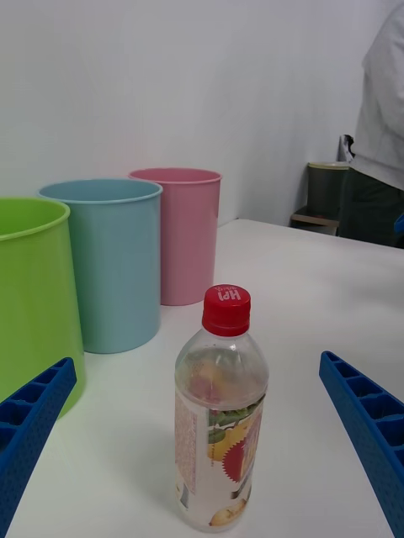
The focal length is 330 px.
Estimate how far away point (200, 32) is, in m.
0.74
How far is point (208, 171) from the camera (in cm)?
62.9
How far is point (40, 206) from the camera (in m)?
0.38
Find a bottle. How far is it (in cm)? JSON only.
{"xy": [220, 385], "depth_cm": 21.0}
